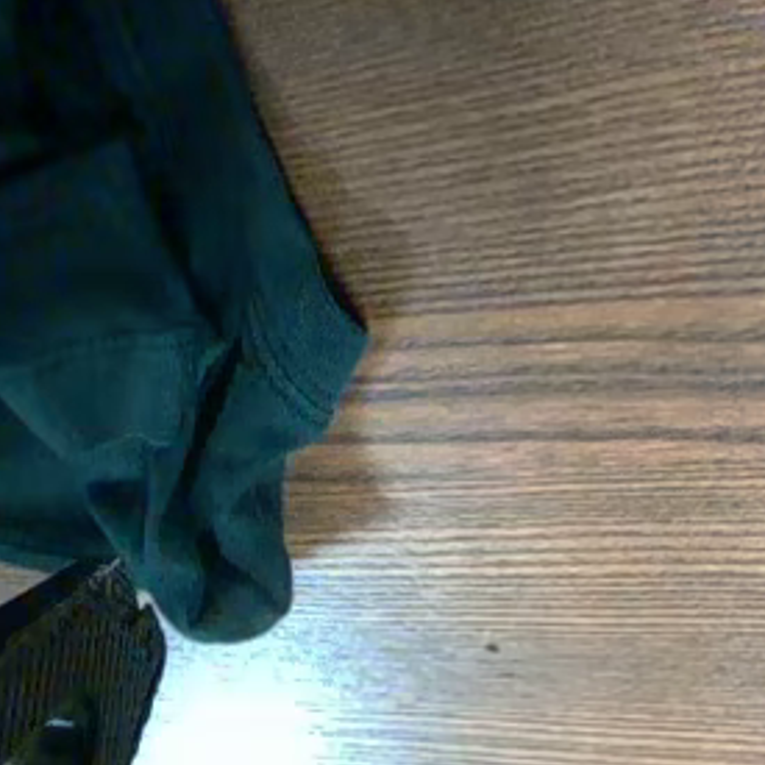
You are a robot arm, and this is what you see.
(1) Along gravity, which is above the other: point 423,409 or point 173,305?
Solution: point 173,305
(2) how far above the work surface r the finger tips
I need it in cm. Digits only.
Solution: 9.5
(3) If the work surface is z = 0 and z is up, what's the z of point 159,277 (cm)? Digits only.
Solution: 2.5
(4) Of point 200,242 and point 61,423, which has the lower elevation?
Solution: point 200,242
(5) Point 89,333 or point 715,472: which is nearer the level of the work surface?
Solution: point 715,472
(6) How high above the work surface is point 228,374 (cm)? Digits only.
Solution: 2.0
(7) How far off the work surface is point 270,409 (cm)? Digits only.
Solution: 1.9
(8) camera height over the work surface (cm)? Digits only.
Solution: 17.2
